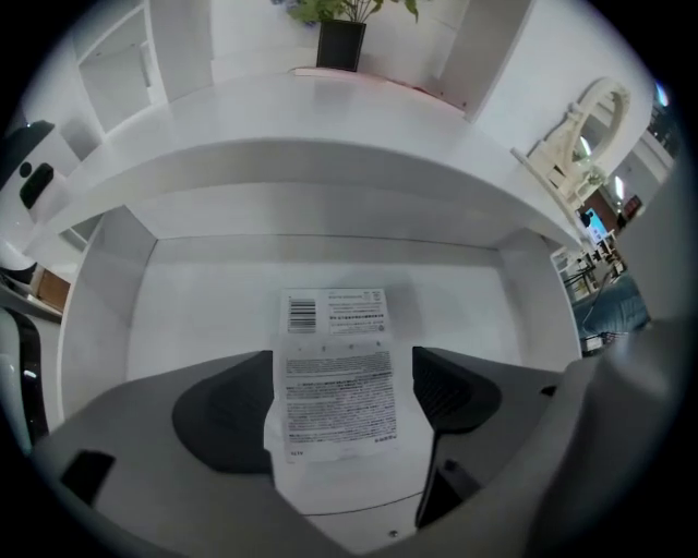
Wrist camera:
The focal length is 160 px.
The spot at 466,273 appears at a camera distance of 19.1 cm.
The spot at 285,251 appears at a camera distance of 16.0 cm.
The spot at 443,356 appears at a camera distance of 6.2 cm.
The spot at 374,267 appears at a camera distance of 16.8 cm.
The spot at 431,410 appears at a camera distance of 6.2 cm.
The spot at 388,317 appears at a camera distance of 14.8 cm.
